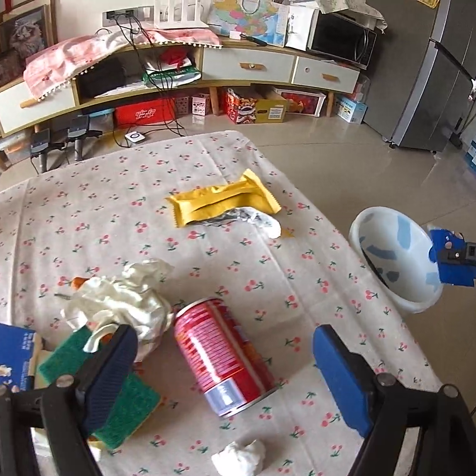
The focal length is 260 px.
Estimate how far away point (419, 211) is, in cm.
90.2
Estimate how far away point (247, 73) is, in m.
0.954
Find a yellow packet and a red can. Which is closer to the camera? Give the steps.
Yellow packet: pixel (223, 199), depth ≈ 29.2 cm
Red can: pixel (223, 353), depth ≈ 16.6 cm
Comparison: 16.6 < 29.2
Answer: red can
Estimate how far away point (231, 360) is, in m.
0.163
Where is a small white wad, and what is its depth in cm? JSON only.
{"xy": [241, 455], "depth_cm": 14.8}
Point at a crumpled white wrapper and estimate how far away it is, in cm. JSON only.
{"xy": [123, 299], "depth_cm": 18.8}
